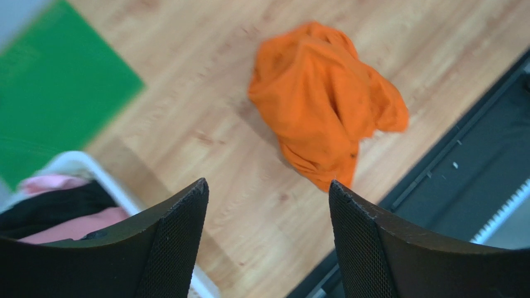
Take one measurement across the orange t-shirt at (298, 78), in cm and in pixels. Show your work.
Real size ≈ 22.9 cm
Edge pixels: (263, 41), (359, 144)
Apparent size = √((359 - 263)² + (144 - 41)²) = 141 px
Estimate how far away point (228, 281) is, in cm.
44.9
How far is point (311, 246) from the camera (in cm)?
44.4
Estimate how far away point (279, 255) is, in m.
0.446
